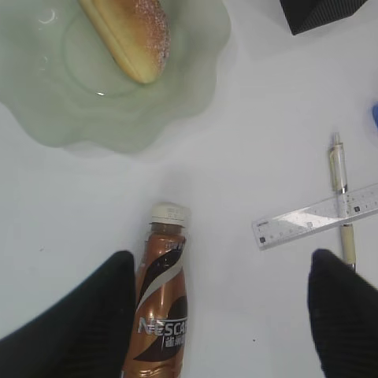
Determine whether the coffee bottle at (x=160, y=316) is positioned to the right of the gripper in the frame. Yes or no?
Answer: no
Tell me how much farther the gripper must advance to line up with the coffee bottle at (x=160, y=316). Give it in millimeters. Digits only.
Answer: 157
